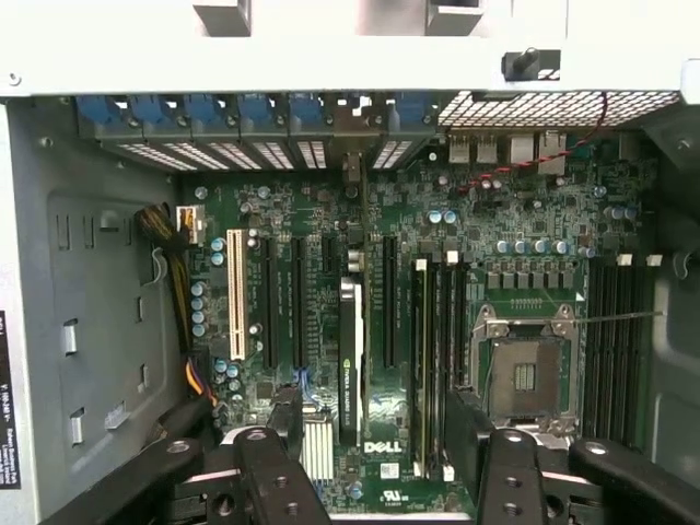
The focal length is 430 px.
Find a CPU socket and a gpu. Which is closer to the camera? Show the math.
CPU socket: at (525, 371), depth ~ 30.1 cm
Gpu: at (350, 361), depth ~ 22.6 cm
Compare the depths: 22.6 < 30.1
Closer: gpu
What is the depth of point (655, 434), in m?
0.301
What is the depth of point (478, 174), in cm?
28.9
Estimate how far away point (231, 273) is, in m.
0.279
